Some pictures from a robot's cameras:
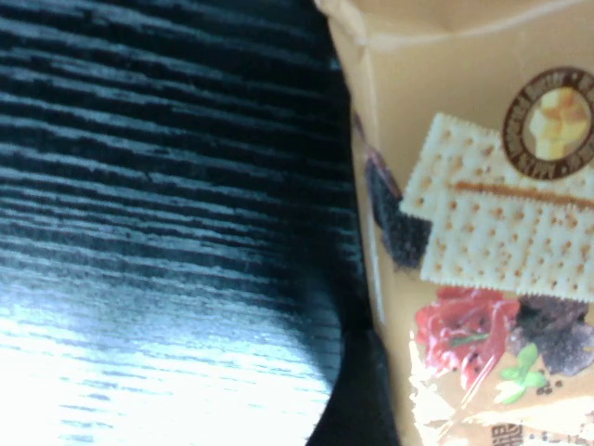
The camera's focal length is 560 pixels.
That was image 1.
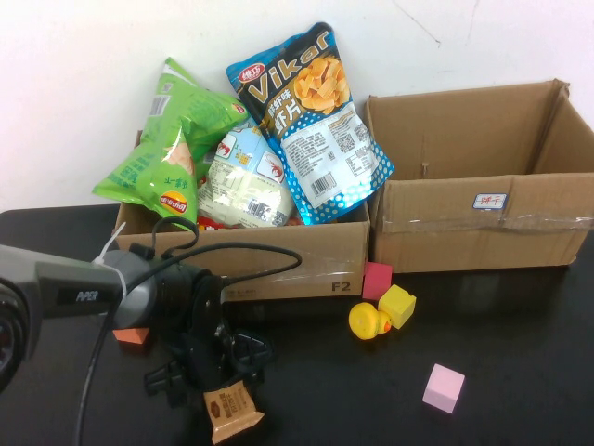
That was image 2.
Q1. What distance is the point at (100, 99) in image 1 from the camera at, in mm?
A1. 97 millimeters.

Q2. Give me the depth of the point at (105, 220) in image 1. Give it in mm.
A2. 103 millimeters.

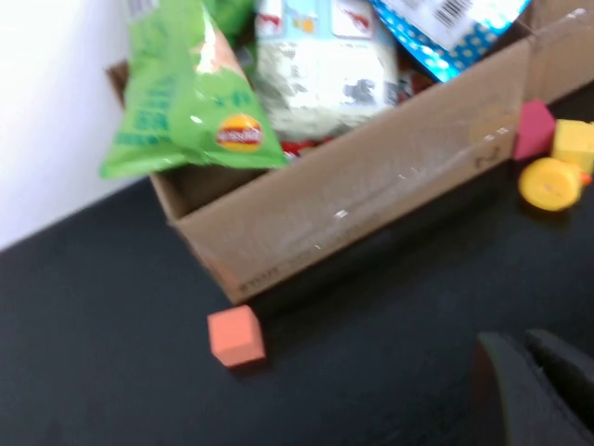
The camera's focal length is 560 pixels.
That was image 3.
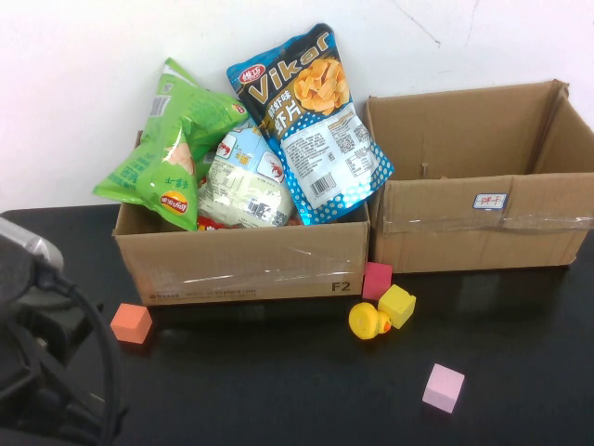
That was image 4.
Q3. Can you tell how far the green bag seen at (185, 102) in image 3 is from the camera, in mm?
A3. 375 millimeters.

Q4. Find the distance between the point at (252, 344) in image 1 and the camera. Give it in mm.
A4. 113 millimeters.

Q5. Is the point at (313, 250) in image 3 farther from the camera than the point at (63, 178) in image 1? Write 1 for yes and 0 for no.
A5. 1

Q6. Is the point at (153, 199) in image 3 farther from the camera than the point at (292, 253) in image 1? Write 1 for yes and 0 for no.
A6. 1

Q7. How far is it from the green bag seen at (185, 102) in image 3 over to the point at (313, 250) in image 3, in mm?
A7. 188 millimeters.

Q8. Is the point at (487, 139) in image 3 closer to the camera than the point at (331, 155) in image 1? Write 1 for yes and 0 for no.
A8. 0

